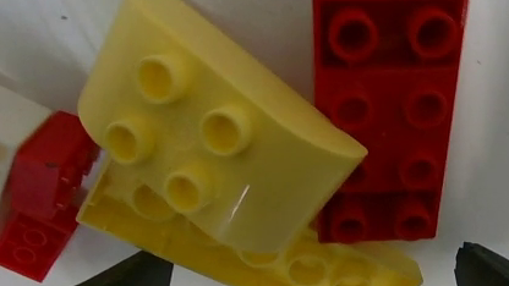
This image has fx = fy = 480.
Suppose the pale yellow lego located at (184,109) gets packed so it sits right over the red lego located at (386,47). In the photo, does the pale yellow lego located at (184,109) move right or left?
right

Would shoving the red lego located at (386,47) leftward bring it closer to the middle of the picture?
yes

